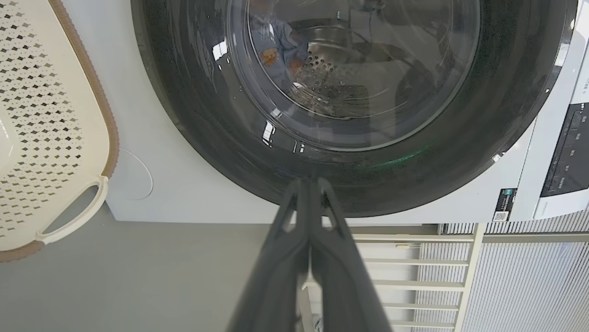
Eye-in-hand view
> Determine whether the spot at (437, 18) is positioned farther from the camera than the spot at (221, 176).
No
> Determine whether the spot at (146, 131) is positioned farther from the camera than the spot at (236, 37).
Yes
> Determine whether the spot at (125, 53) is positioned farther from the camera than the spot at (96, 314).
No
> Can you estimate how far the spot at (125, 53) is from the spot at (437, 18)?
Straight-line distance, the spot at (437, 18) to the spot at (125, 53): 15 inches.
